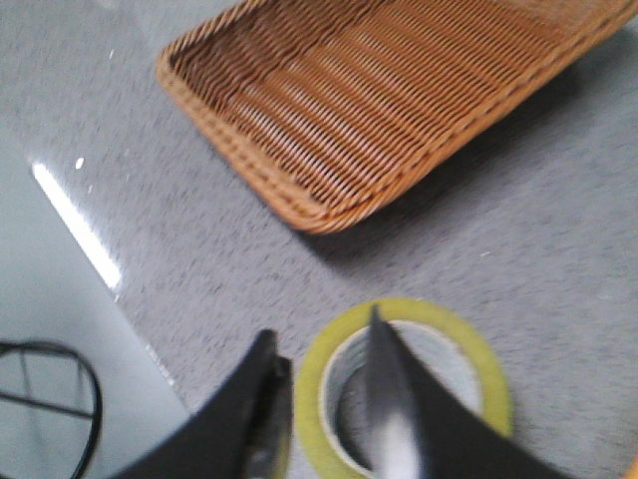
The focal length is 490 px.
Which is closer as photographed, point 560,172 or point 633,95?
point 560,172

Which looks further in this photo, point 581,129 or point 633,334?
point 581,129

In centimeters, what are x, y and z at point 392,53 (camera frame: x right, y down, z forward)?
(7.1, -16.2, 45.8)

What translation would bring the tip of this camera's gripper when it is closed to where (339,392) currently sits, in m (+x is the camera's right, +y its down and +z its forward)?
(0.011, 0.066, 0.176)

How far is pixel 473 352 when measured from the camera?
256mm

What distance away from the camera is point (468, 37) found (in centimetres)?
45.6

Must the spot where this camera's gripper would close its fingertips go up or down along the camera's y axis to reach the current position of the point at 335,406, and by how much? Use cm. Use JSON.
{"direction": "down", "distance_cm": 7.2}

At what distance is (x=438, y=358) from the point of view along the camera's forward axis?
278 mm

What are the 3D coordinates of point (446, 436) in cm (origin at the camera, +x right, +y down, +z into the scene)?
(1.8, 2.9, 6.9)

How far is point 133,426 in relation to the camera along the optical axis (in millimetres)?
1178

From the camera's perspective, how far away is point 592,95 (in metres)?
0.408

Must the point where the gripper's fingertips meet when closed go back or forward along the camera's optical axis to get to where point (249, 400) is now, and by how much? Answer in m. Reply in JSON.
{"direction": "back", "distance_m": 0.035}

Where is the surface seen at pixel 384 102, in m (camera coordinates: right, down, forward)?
(0.059, -0.108, 0.425)

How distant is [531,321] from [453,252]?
6.7cm

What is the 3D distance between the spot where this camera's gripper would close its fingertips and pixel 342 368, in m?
0.173

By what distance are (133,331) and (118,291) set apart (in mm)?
36

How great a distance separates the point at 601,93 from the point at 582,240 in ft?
0.485

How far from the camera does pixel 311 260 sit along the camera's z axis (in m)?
0.356

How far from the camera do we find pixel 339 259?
13.93 inches

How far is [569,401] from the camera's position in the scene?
28.4 cm

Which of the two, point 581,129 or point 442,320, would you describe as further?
point 581,129

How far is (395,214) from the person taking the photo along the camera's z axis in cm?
36.9

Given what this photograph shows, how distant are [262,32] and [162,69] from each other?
101 mm

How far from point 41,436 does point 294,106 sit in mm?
1182

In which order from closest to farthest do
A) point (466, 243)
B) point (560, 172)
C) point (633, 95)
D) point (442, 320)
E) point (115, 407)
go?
point (442, 320), point (466, 243), point (560, 172), point (633, 95), point (115, 407)

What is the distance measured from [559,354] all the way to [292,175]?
8.75 inches

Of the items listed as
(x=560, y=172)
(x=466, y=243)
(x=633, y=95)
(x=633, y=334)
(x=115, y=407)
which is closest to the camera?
(x=633, y=334)
